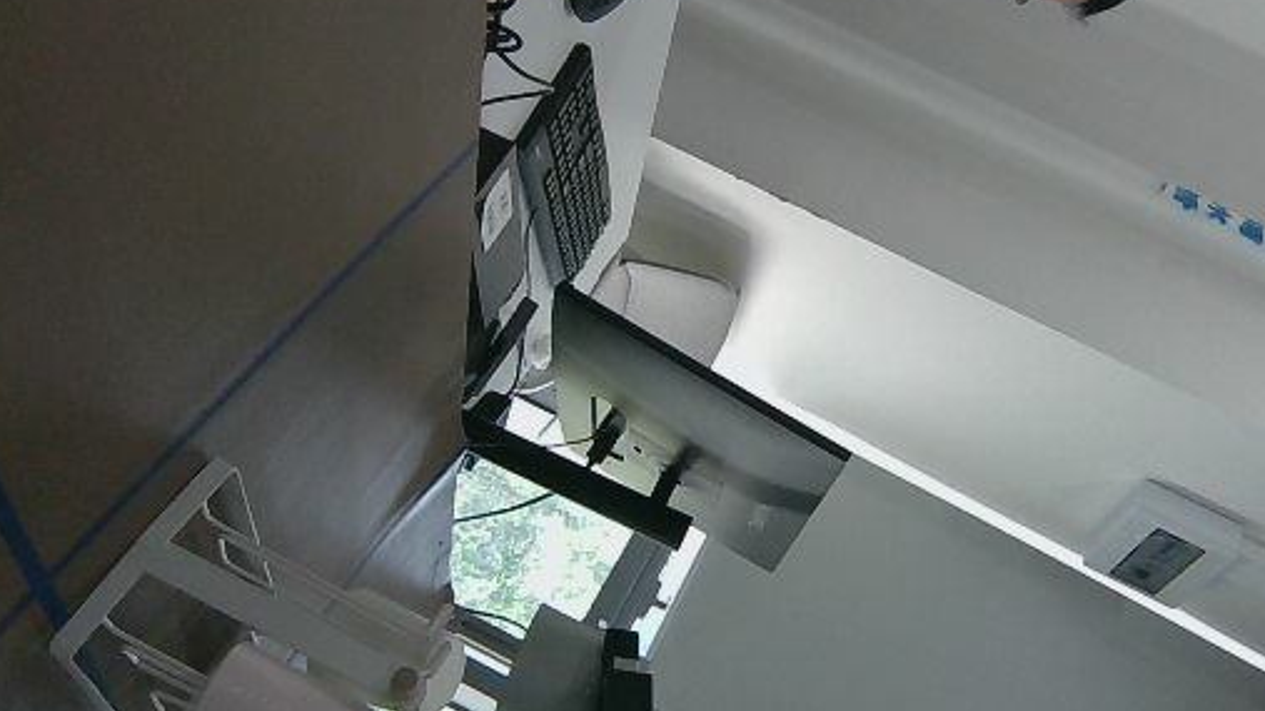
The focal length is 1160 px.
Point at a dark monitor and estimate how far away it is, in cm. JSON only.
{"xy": [682, 435], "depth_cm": 118.5}
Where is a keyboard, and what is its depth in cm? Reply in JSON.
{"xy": [560, 145], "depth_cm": 128.4}
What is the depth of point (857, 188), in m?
2.490
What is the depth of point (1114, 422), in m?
2.504
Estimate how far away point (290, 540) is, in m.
0.845
